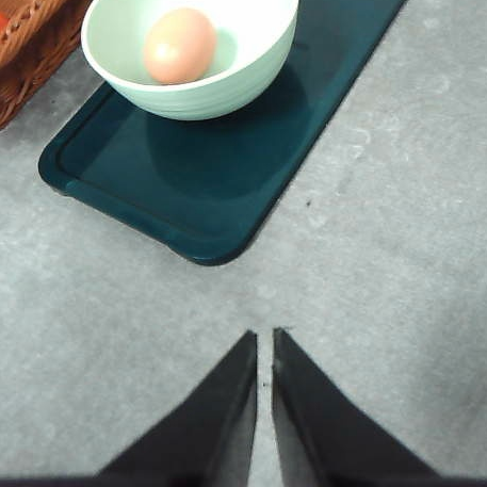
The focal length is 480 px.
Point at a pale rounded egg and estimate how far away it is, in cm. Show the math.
Location: (180, 45)
Opposite edges: (144, 45), (215, 45)
Size in the image = 215 − 144 = 71 px
True size ≈ 4.5 cm
Distance from the camera = focal length × true size / size in the image = 480 × 4.5 / 71 = 30.4 cm
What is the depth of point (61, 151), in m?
0.33
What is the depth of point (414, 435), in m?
0.22
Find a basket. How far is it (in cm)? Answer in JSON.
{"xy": [45, 6], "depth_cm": 31.4}
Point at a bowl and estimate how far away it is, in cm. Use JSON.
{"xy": [250, 10], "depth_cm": 32.9}
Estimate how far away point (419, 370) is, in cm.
23.3
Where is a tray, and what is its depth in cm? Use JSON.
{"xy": [196, 183], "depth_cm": 30.0}
